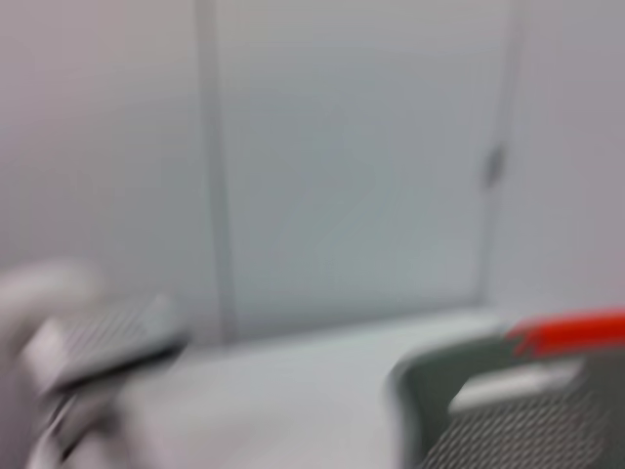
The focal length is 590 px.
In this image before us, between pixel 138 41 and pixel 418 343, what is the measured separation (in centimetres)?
52.0

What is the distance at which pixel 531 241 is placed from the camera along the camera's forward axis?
832 mm

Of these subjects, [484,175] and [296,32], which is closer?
[296,32]

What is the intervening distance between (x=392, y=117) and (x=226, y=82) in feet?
0.68

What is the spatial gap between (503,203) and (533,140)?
0.09 m

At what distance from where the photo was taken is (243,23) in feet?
2.14

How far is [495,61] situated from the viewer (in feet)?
2.35

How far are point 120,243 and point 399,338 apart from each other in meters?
0.40

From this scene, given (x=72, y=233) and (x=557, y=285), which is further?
(x=557, y=285)

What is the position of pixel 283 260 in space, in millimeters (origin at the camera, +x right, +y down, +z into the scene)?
(-46, 29, 776)

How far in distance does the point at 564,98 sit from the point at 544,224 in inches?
6.78

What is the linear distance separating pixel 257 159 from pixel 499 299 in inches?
16.25

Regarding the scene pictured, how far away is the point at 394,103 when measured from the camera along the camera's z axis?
0.72 metres

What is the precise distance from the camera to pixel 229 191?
0.72 meters

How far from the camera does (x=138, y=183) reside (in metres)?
0.69

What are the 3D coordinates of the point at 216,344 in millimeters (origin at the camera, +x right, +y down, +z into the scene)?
(-138, 143, 800)

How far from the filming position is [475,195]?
79.1cm

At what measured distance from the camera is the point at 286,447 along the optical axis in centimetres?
66.4

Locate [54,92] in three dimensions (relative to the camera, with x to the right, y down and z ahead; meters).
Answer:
(-0.284, -0.157, 0.644)

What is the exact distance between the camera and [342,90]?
2.313 feet
